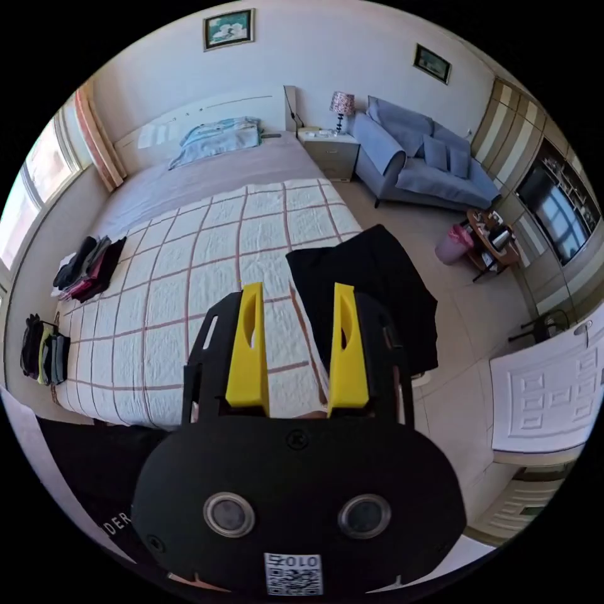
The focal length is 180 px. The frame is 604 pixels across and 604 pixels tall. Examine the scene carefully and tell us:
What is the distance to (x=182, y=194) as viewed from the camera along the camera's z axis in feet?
2.417

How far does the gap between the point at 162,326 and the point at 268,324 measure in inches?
13.06

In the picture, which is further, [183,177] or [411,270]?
[183,177]

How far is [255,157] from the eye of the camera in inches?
34.81

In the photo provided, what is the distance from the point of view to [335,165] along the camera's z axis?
58.63 inches

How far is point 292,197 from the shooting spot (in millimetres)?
668

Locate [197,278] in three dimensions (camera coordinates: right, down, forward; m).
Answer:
(-0.328, -0.092, 0.500)

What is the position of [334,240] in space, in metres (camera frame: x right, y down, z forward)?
(0.114, -0.228, 0.565)

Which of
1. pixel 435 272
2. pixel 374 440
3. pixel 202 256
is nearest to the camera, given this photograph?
pixel 374 440

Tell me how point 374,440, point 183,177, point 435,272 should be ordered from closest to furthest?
point 374,440
point 183,177
point 435,272

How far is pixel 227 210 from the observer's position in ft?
2.090

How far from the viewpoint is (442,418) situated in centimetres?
83.0

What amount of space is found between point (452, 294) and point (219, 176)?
1.928 m

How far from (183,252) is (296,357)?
1.787 ft

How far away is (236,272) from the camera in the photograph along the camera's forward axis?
511mm

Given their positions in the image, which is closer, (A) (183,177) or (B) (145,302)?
(B) (145,302)

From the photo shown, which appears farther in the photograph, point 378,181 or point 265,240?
point 378,181

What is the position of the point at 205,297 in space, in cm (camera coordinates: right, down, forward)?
(-27.9, -2.8, 47.3)

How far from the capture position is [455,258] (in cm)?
118.0

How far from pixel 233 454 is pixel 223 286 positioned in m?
0.506

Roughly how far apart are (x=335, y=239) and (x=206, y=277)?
44.0cm

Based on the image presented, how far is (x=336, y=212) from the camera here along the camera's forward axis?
62.8cm

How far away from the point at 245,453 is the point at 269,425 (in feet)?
0.039
